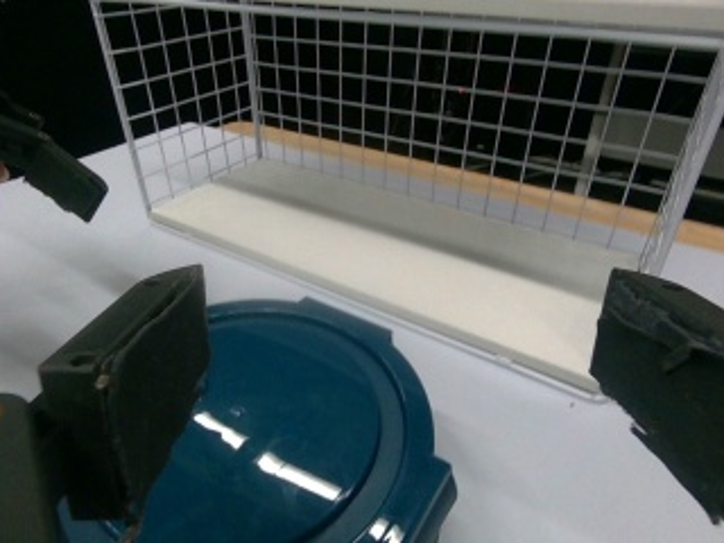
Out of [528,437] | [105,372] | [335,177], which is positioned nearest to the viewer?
[105,372]

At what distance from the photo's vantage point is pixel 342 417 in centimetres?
18.5

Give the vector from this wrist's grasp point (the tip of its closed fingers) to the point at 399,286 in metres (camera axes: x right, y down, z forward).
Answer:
(0.020, 0.002, 0.243)

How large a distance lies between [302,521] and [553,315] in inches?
9.21

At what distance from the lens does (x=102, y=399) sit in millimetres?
62

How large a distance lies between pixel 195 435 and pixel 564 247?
1.062 ft

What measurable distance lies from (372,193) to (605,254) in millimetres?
211

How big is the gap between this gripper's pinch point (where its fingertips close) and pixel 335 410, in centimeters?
8.9

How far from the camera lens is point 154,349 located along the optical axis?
7.5 cm

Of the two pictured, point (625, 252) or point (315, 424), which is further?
point (625, 252)

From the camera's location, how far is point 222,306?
0.238m

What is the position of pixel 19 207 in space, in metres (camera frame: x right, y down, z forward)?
(-0.337, -0.064, 0.472)

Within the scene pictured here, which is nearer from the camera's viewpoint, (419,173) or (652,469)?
(652,469)

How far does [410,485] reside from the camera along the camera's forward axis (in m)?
0.164

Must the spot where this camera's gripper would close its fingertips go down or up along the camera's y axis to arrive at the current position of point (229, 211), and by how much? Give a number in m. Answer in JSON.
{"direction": "up", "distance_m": 0.063}

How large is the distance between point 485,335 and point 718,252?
26.7 cm

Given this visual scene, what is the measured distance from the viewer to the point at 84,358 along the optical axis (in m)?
0.065

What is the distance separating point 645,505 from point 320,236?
28.3cm

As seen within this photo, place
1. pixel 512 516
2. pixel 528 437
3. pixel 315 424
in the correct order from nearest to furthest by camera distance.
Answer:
pixel 315 424 → pixel 512 516 → pixel 528 437

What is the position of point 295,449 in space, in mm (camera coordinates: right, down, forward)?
(-24, 62, 172)

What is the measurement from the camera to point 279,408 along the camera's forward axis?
187mm

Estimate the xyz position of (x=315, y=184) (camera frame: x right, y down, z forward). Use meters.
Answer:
(-0.047, -0.088, 0.497)

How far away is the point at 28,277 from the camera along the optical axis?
1.234 ft

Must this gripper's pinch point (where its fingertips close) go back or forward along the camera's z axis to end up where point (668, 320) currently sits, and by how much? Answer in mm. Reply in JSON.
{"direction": "back", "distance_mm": 33}

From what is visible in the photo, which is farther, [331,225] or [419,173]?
[419,173]

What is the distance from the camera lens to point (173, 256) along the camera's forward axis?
0.405m

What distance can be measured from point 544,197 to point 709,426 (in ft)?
1.460
